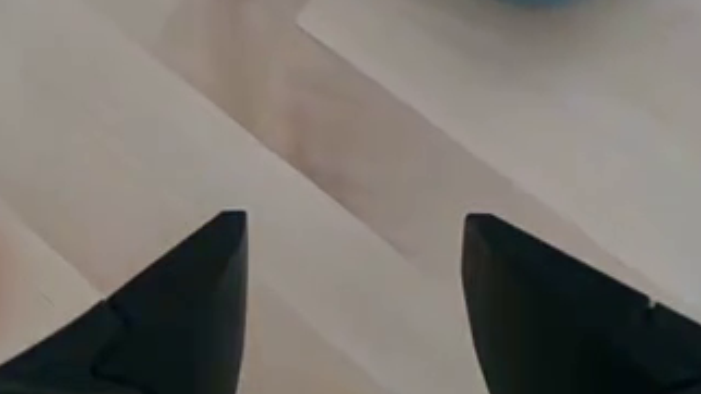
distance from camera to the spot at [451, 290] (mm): 280
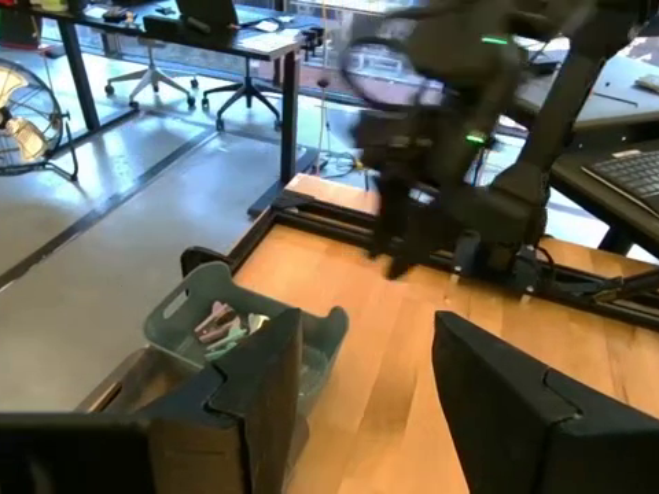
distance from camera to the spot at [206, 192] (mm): 2362
